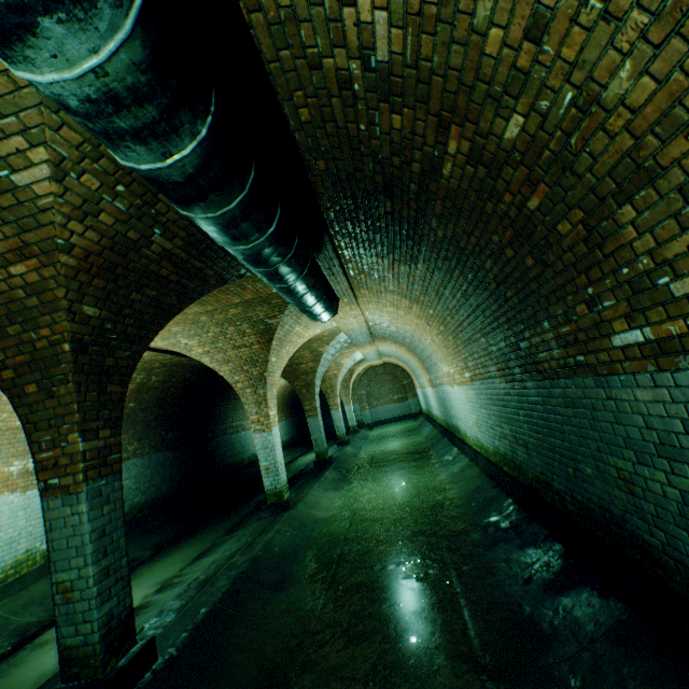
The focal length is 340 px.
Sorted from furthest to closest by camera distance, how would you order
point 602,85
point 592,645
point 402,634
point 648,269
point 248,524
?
point 248,524 → point 402,634 → point 592,645 → point 648,269 → point 602,85

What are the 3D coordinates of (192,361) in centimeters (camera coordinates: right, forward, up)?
(-450, 1019, -49)

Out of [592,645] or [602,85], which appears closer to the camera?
[602,85]

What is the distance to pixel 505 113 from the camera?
6.83 ft

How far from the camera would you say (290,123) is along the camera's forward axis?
9.33 feet

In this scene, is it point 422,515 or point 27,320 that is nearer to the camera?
point 27,320

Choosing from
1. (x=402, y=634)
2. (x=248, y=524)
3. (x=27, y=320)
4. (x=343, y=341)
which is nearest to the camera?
(x=27, y=320)

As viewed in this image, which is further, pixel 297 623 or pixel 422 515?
pixel 422 515

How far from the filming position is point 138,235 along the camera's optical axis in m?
3.30

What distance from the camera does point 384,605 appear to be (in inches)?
168

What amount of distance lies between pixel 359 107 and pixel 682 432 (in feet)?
9.88

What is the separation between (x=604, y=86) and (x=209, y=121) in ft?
6.12

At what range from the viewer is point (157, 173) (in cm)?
179

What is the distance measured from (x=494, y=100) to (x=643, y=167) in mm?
910

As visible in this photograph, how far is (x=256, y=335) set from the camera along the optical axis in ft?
24.8

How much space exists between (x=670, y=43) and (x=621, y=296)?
4.18 ft

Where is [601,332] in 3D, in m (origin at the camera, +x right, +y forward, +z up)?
(1.81, 2.43, 0.09)

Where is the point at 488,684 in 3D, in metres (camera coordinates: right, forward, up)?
(1.14, 2.73, -2.69)

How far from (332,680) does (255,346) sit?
5795 mm

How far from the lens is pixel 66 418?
3.28m

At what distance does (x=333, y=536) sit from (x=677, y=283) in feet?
21.4

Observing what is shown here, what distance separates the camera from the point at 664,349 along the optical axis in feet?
6.34

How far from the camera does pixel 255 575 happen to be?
5102 millimetres
